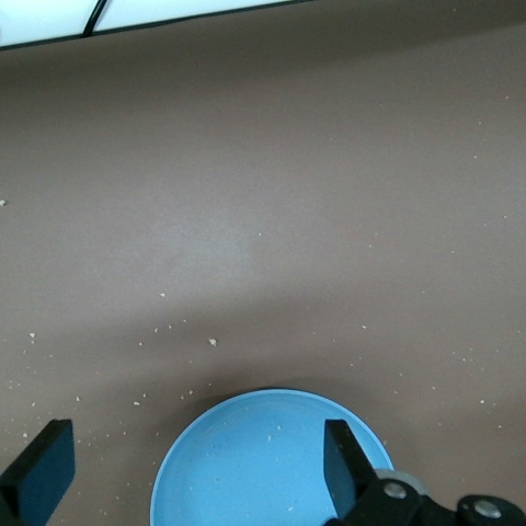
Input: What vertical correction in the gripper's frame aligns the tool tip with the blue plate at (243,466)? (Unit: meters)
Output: 0.118 m down
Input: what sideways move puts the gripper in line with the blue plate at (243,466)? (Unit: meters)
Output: 0.024 m right
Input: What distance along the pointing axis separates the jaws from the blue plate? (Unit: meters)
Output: 0.176 m
